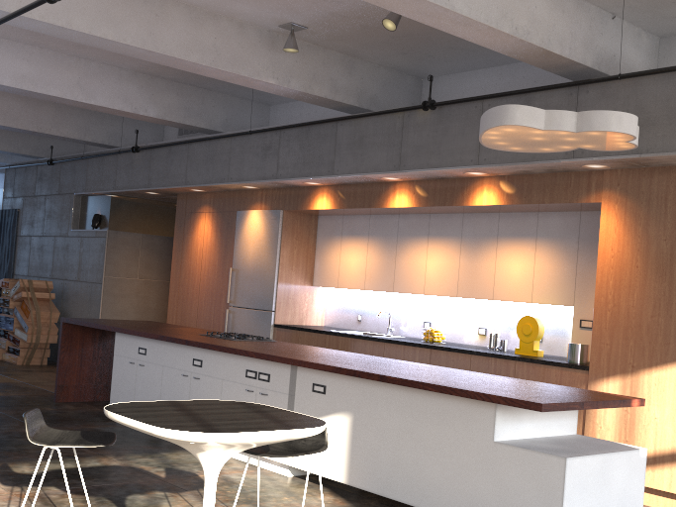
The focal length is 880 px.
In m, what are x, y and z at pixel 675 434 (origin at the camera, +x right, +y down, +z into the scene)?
(2.62, 1.40, 6.68)

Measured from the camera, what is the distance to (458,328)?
9.49m

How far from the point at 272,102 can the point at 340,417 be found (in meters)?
6.39

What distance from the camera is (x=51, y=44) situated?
982 cm

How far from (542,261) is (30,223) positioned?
1019 centimetres

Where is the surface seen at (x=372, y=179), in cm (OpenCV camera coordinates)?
(37, -78, 932)

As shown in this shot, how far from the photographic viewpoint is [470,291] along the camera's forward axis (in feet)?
29.9

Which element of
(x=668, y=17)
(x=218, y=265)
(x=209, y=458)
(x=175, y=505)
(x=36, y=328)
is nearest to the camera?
(x=209, y=458)

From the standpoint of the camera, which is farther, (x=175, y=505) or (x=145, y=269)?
(x=145, y=269)

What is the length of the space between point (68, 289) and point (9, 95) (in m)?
3.16

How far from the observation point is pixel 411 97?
32.2ft

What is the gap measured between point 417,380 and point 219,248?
6414mm

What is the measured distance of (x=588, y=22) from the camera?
7004mm

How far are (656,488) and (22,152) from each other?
12574 millimetres

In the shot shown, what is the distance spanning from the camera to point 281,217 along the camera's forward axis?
1077 centimetres

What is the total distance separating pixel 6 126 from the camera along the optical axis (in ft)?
41.7

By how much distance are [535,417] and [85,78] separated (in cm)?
708

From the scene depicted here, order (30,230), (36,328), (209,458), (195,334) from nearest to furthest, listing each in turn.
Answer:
(209,458) < (195,334) < (36,328) < (30,230)

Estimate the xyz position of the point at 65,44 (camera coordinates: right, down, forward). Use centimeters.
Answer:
(-298, -229, 976)

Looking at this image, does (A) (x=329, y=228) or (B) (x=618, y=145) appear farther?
(A) (x=329, y=228)

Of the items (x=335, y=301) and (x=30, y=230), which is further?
(x=30, y=230)

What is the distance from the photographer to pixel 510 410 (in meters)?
5.49

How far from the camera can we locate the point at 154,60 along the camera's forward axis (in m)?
8.09
